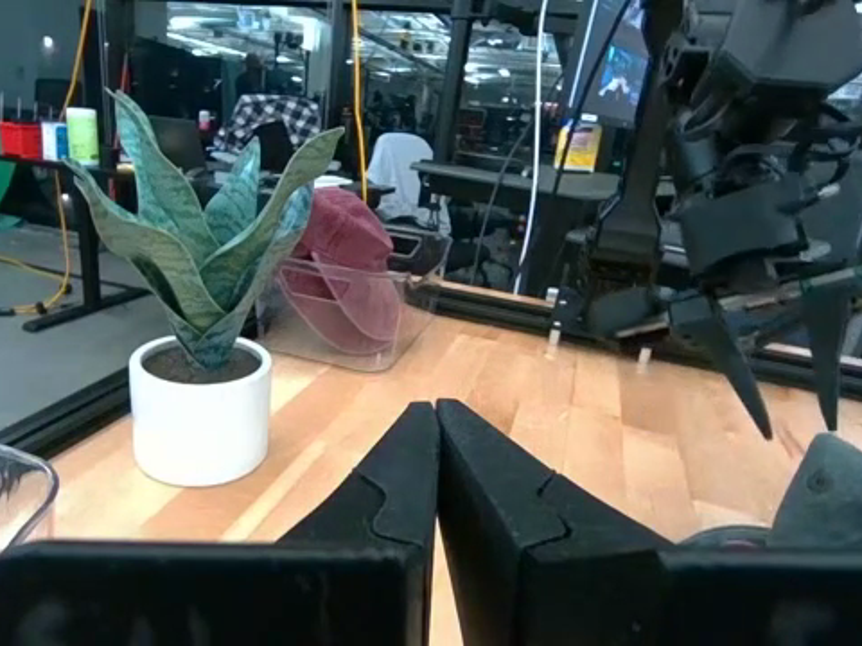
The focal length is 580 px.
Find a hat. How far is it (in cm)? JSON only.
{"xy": [334, 279], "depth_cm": 54.8}
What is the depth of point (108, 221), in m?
0.292
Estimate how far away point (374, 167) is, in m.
2.287
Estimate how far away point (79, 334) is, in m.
2.679
